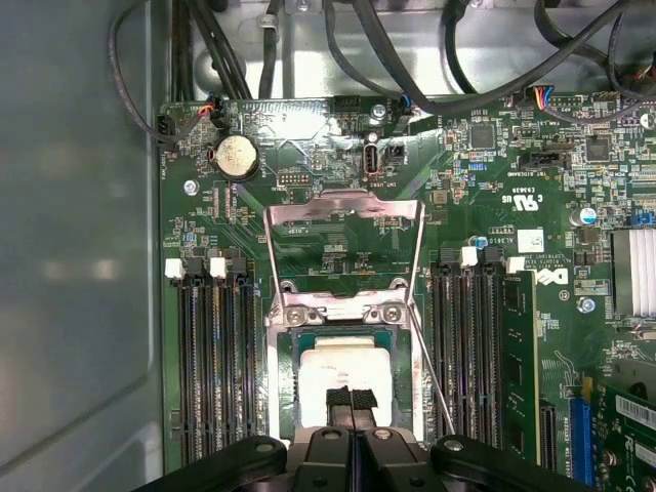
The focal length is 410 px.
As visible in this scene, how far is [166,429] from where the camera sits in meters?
0.199

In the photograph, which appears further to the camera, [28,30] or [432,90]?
[432,90]

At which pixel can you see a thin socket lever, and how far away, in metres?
[434, 378], 0.200 metres

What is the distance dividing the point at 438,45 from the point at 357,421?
195 millimetres

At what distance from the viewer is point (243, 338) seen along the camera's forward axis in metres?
0.200

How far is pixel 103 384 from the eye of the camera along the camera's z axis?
154 millimetres

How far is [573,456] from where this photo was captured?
19.9 cm

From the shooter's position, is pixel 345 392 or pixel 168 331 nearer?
pixel 345 392

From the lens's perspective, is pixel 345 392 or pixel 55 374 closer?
pixel 55 374

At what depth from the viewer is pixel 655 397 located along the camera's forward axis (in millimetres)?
155

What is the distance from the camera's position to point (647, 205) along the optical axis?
0.662 ft

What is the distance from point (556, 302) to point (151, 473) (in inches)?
8.51

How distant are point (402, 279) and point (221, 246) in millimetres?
91

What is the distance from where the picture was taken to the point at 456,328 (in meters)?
0.199

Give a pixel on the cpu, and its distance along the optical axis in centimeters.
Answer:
(339, 371), 19.3 centimeters

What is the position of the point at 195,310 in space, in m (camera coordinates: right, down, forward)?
(-0.065, 0.029, 0.199)

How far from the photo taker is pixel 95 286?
0.150 m

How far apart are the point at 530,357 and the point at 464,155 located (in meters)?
0.100

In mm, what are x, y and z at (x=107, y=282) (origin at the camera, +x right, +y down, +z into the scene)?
(-87, 12, 159)
